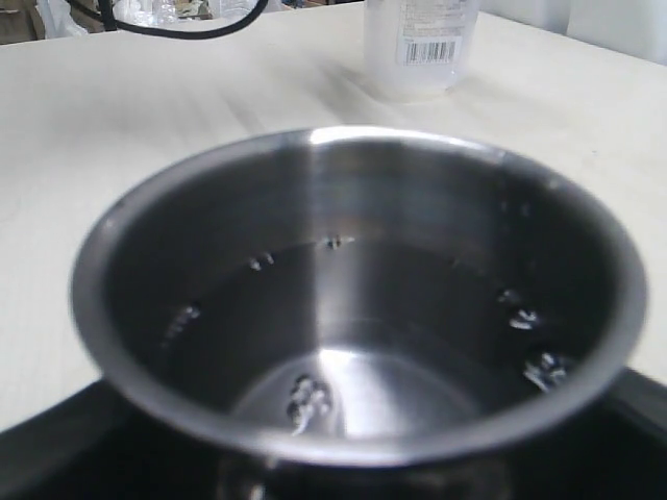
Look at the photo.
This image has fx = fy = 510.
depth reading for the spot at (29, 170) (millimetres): 269
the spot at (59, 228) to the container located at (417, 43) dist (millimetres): 219
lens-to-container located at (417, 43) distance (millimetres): 308
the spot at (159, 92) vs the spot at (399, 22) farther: spot at (159, 92)
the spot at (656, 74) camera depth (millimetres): 372
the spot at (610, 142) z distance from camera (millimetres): 282
